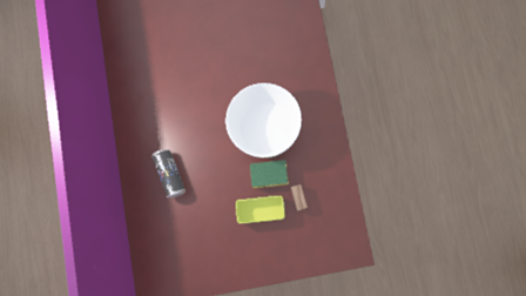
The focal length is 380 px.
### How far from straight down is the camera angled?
13 deg.

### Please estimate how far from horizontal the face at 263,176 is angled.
0 deg.

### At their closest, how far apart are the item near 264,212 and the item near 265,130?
11 cm.

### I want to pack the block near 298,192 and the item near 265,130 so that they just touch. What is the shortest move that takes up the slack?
10 cm.

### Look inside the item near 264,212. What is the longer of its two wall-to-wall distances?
13 cm.

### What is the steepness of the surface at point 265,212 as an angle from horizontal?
0 deg.

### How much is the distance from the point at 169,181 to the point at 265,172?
27 cm.

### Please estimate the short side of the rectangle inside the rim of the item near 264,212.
6 cm.

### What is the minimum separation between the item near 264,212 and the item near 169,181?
15 cm.

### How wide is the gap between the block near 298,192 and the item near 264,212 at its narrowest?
3 cm.

